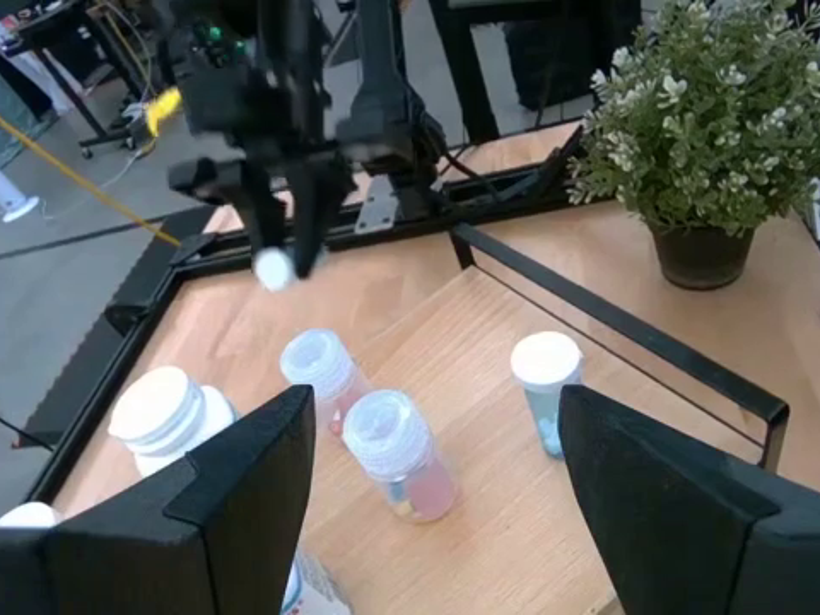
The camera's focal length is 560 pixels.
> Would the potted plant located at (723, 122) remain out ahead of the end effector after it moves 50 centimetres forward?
nope
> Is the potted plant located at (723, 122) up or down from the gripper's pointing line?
up
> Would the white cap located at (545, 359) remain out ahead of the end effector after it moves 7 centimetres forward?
yep
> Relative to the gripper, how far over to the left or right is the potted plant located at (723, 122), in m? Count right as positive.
0.19
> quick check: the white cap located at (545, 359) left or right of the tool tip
right
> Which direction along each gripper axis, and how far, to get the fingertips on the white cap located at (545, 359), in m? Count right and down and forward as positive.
(0.05, 0.04, 0.10)
